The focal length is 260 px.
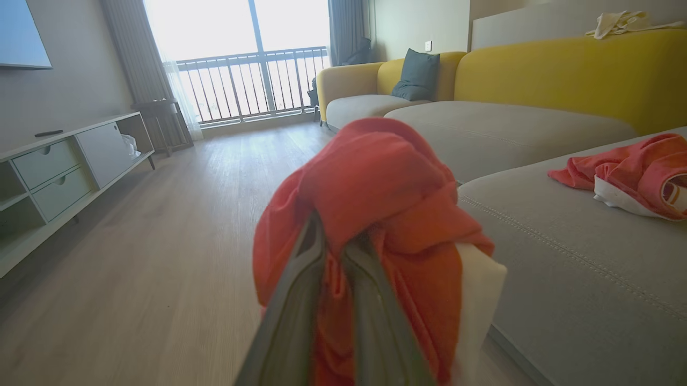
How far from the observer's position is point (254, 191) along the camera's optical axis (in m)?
1.57

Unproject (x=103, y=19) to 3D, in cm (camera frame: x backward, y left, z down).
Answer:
(-242.3, 231.8, -163.2)

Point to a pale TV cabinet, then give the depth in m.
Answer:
[59, 171], 1.178 m

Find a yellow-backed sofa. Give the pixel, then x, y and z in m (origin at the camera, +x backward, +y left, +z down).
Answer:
(536, 81), at (-1.200, -0.920, -0.492)

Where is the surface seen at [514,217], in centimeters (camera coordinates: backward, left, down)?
(-46.3, -31.1, 5.8)

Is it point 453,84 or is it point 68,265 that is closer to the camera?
point 68,265

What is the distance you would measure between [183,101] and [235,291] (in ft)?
9.56

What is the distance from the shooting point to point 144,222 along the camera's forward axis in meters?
1.37

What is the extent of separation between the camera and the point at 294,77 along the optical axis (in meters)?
3.42

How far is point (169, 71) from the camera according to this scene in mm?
2801

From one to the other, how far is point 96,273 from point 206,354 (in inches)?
28.68

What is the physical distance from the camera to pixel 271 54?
10.549ft

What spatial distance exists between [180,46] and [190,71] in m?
0.27

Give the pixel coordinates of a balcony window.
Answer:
(246,59)

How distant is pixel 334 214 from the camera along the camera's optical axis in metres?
0.08

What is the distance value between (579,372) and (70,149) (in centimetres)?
199.3

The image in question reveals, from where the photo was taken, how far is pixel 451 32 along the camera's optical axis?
1.95m

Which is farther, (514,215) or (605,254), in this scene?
(514,215)

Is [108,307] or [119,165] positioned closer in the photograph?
[108,307]

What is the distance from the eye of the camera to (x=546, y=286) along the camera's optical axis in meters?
0.39
